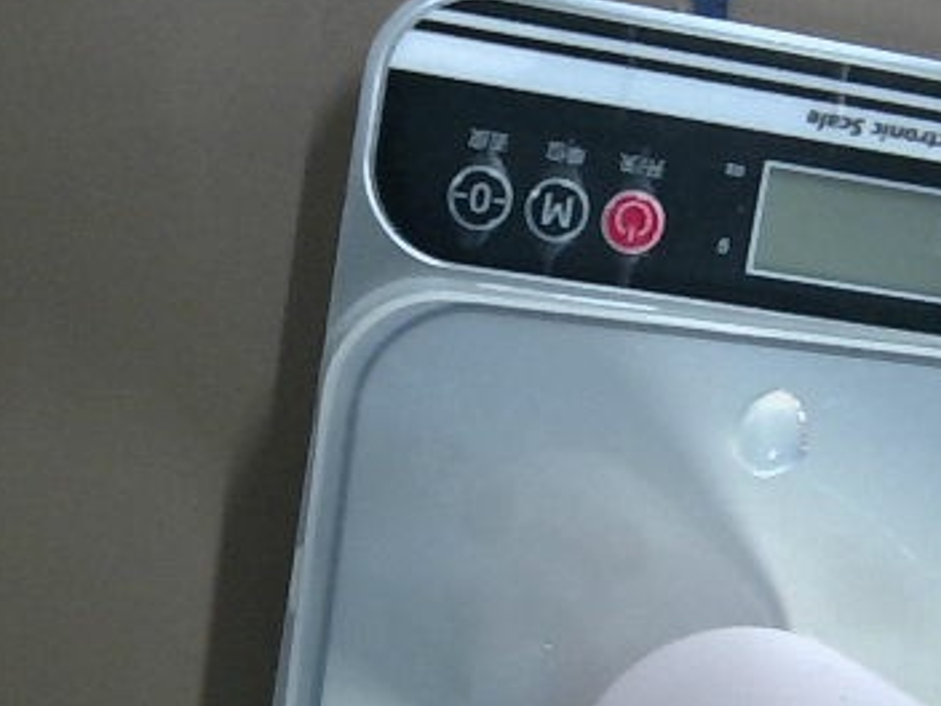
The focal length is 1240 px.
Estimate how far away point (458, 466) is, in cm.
22.2
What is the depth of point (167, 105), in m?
0.24
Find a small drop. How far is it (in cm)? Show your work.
Location: (773, 429)
Endpoints: (772, 391), (772, 477)
Apparent size = 477 − 391 = 86 px
True size ≈ 1.6 cm
Distance = focal length × true size / apparent size = 1240 × 1.6 / 86 = 23.1 cm
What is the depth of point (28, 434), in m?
0.24
